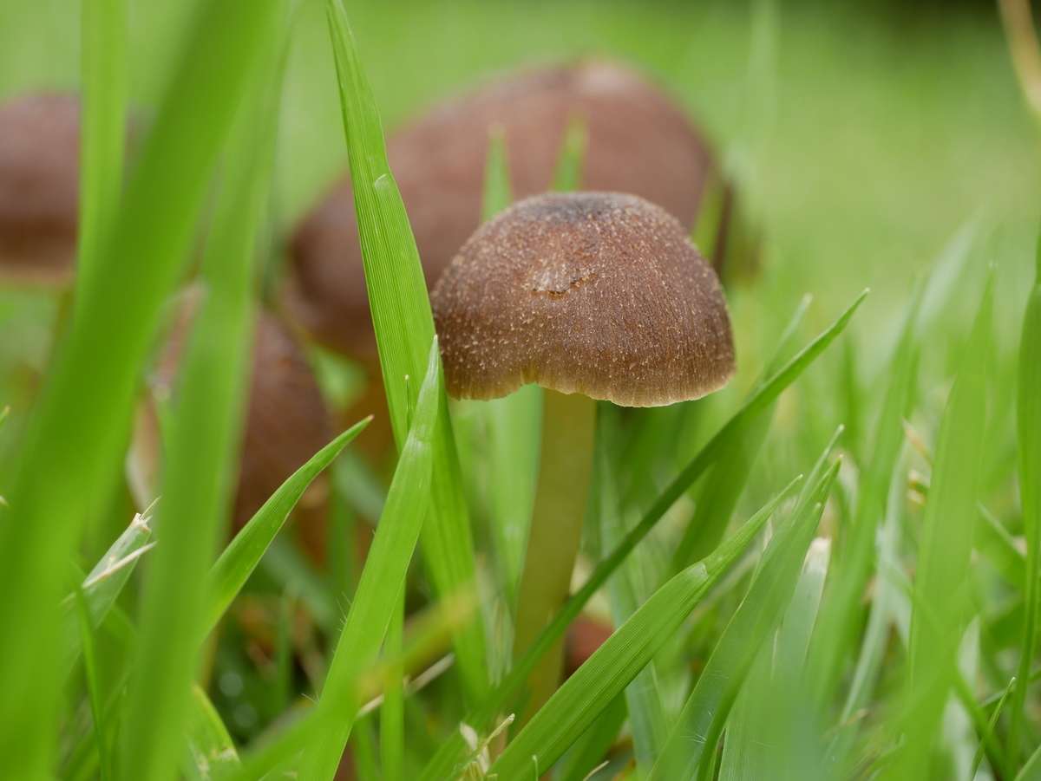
Q: How wide should I open the fingers to get around the mushroom at (577, 347)?
A: 0.025 m B: 0.015 m
A: A: 0.025 m
Q: What would the mushroom at (577, 347) measure tip to tip?
A: 0.022 m B: 0.011 m C: 0.044 m
A: C: 0.044 m
Q: How wide do my fingers need to spread to hold the mushroom stem at (553, 530)?
A: 0.004 m
Q: the depth at the mushroom stem at (553, 530)?
A: 0.105 m B: 0.012 m C: 0.025 m D: 0.052 m
A: A: 0.105 m
